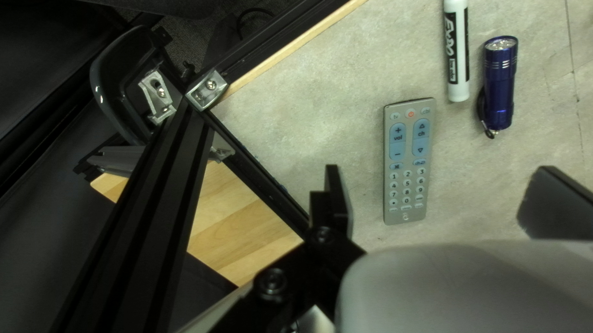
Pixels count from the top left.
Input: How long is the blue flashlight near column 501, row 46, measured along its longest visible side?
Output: It comes to about 0.098 m.
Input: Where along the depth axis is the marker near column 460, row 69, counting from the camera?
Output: It's about 0.287 m away.
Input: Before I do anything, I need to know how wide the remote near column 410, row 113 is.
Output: Maybe 0.047 m.
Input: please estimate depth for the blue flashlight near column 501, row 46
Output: It's 0.277 m away.
